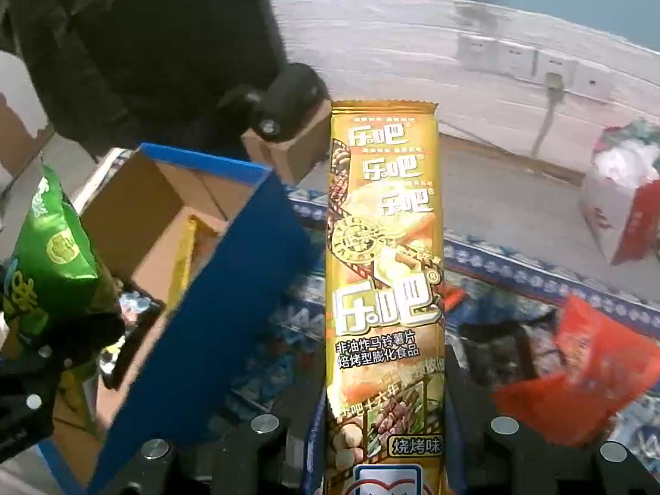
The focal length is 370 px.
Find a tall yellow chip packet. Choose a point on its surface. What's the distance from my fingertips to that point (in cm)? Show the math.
Where the fingertips would meet: pixel (388, 365), depth ≈ 12.9 cm
Tall yellow chip packet: pixel (392, 304), depth ≈ 10.2 cm
Ahead = object depth − fingertip depth = 10.2 − 12.9 = -2.7 cm
Right of the fingertips ≈ 0.1 cm
Down from the fingertips ≈ -2.5 cm
Distance = √(ahead² + right² + down²) = √((-2.7)² + 0.1² + (-2.5)²) = 3.7 cm
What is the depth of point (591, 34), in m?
0.53
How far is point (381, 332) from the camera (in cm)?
10.0
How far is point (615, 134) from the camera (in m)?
0.58
